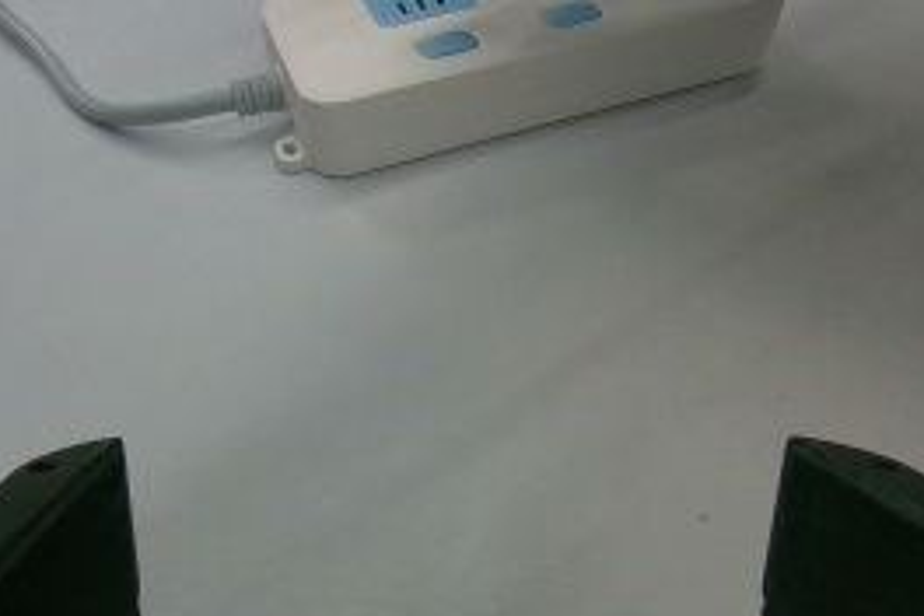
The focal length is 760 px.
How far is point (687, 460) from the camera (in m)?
0.18
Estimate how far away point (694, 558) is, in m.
0.17
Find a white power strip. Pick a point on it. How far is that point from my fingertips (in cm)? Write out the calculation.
Where the fingertips would meet: at (457, 470), depth ≈ 11.4 cm
White power strip: at (421, 78), depth ≈ 22.6 cm
Ahead = object depth - fingertip depth = 22.6 - 11.4 = 11.2 cm
Right of the fingertips ≈ -0.1 cm
Down from the fingertips ≈ -11.0 cm
Total distance = sqrt(ahead^2 + right^2 + down^2) = sqrt(11.2^2 + (-0.1)^2 + (-11.0)^2) = 15.7 cm
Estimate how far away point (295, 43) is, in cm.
24.3
